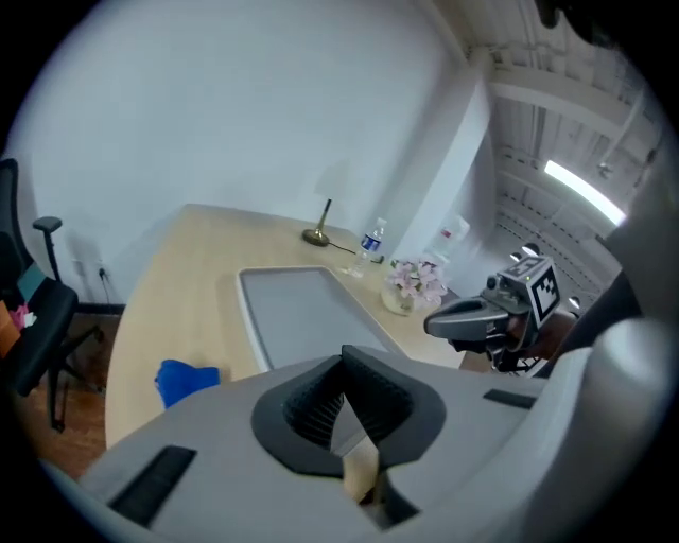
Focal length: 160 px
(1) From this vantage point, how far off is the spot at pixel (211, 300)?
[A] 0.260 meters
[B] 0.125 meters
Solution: A
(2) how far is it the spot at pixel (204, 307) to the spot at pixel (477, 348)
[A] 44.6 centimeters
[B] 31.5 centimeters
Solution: A
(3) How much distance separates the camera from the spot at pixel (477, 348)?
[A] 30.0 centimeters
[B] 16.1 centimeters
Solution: B
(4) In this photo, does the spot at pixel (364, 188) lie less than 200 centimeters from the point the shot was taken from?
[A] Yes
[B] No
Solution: A
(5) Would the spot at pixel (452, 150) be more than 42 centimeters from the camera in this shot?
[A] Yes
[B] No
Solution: A
